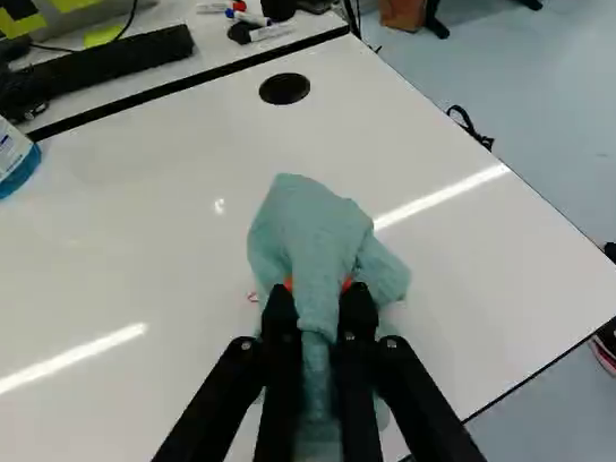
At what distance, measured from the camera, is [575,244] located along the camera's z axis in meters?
0.284

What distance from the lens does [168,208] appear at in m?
0.363

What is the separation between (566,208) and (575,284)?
4.058 ft

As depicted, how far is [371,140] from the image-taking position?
1.274 feet

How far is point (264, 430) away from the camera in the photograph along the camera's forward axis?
9.1 centimetres

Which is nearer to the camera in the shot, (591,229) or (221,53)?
(221,53)

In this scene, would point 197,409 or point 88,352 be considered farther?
point 88,352

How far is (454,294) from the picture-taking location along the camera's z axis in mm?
271

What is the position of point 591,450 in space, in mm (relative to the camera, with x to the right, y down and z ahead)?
(842, 653, 740)

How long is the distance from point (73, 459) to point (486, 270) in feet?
1.405

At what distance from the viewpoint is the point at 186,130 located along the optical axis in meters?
0.437

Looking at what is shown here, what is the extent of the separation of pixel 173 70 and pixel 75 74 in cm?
17.7

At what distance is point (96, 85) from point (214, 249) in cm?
46.1

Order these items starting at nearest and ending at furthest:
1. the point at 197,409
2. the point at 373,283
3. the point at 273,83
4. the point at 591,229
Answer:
the point at 197,409 < the point at 373,283 < the point at 273,83 < the point at 591,229

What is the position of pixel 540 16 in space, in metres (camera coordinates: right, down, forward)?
(1.753, -1.619, 1.891)

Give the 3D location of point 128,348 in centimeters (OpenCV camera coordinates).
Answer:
(-18.2, 11.9, 27.9)

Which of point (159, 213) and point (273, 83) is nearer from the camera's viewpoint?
point (159, 213)

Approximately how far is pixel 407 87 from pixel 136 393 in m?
0.541

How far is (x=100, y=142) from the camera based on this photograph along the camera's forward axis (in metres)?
0.443

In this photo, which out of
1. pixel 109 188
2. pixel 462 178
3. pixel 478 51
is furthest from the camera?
pixel 478 51

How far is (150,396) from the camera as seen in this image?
0.255 meters

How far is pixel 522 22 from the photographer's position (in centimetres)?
186.8

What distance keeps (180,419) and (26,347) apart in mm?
326
